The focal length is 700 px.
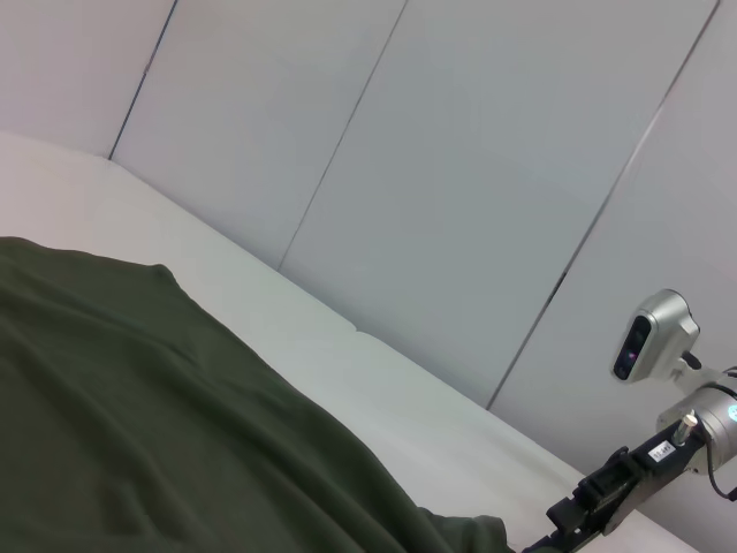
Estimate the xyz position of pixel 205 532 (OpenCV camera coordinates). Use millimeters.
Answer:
(-82, 133, 375)

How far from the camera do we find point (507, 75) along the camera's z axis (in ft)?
3.038

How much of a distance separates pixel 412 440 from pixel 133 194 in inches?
24.21

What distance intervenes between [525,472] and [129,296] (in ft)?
1.456

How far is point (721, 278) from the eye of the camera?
32.06 inches

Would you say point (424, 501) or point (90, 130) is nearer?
point (424, 501)

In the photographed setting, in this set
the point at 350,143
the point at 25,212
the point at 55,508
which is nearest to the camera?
the point at 55,508

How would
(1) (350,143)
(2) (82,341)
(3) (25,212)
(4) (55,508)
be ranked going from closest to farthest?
(4) (55,508) < (2) (82,341) < (3) (25,212) < (1) (350,143)

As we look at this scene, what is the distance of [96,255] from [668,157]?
2.155ft

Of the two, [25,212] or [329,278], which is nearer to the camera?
[25,212]

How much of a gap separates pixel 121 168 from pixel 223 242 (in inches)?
9.93

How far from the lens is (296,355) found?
2.454 ft

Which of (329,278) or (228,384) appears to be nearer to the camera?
(228,384)

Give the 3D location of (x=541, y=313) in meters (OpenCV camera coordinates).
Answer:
(0.231, 0.042, 0.901)

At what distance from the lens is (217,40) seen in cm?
110.7

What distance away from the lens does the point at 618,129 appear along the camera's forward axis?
86.6cm

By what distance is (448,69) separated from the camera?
96.1cm

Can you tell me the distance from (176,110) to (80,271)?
556 millimetres

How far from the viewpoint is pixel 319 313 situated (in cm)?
95.2

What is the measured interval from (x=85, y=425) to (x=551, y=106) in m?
0.701

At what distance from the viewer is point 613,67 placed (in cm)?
87.1

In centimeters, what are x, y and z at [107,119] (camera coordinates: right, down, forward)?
(-41.0, -26.3, 114.5)

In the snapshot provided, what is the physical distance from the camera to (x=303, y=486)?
469 millimetres
